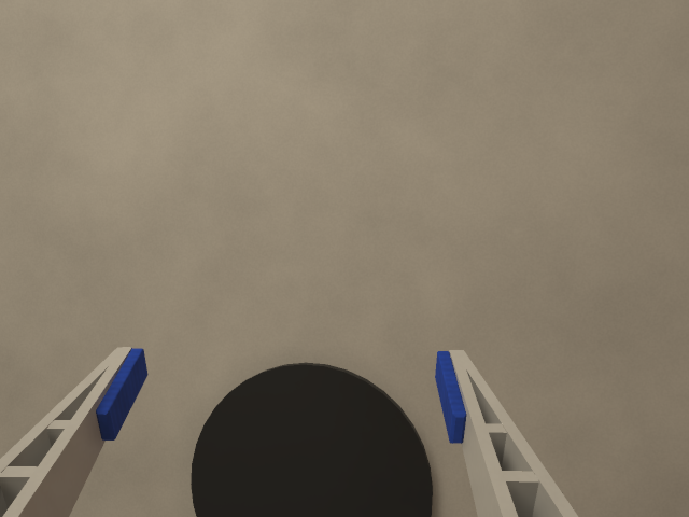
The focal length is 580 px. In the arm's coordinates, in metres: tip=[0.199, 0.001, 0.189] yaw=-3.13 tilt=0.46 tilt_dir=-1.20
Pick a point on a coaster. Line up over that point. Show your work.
Coaster: at (310, 449)
Going straight down, the gripper lands at: (364, 311)
Offset right in the picture ≈ -0.020 m
Offset up in the picture ≈ -0.051 m
Picture right, in the arm's axes = (cos(yaw), sin(yaw)) = (cos(-3.13), sin(-3.13)) = (-1.000, -0.012)
Picture up, in the arm's axes = (-sin(yaw), cos(yaw)) = (0.012, -1.000)
Move = offset right × picture right + offset up × picture up = -0.020 × (-1.000, -0.012) + (-0.051) × (0.012, -1.000) = (0.019, 0.051) m
Target = tip + move = (0.199, 0.001) + (0.019, 0.051) = (0.218, 0.052) m
Distance to move = √(0.019² + 0.051²) = 0.054 m
Lined up already (within 0.02 m)? 0.054 ≥ 0.02, so no
